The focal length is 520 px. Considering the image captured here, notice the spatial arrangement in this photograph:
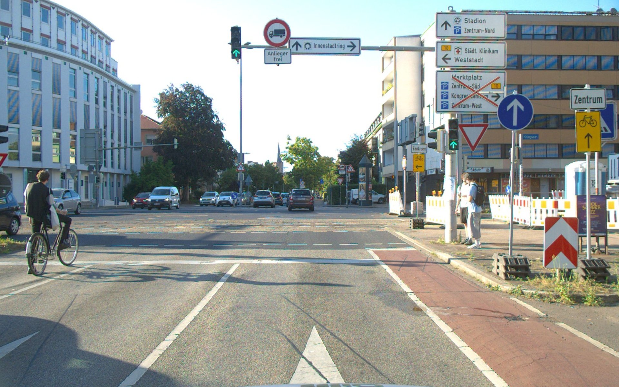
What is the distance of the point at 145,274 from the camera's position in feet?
30.5

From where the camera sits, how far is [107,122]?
2646 inches

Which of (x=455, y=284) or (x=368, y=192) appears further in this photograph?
(x=368, y=192)

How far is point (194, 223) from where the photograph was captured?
22.2 m

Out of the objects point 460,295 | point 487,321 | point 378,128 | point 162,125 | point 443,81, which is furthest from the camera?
point 162,125

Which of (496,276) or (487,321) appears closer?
(487,321)

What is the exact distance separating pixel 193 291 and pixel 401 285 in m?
3.25

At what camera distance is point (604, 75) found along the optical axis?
52.5 m

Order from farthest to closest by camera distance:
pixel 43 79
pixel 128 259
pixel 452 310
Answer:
pixel 43 79 → pixel 128 259 → pixel 452 310

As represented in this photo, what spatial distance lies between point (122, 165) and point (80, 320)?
70640mm

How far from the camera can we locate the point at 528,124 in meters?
8.24

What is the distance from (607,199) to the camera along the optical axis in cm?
1720

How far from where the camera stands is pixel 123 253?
12.6 m

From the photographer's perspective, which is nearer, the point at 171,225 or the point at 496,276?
the point at 496,276

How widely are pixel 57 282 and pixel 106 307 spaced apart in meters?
2.35

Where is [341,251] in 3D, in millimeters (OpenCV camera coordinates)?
(678, 1429, 12895)

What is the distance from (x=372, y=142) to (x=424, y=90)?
71.5 feet

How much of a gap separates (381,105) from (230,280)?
58701 mm

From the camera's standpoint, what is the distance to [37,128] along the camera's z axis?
5490 centimetres

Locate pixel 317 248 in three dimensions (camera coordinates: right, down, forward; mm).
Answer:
(63, 1430, 13403)

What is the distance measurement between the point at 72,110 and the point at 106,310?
59097 mm

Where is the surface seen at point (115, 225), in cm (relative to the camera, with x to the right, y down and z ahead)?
(-818, 139, 2140)

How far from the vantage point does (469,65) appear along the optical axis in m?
14.2
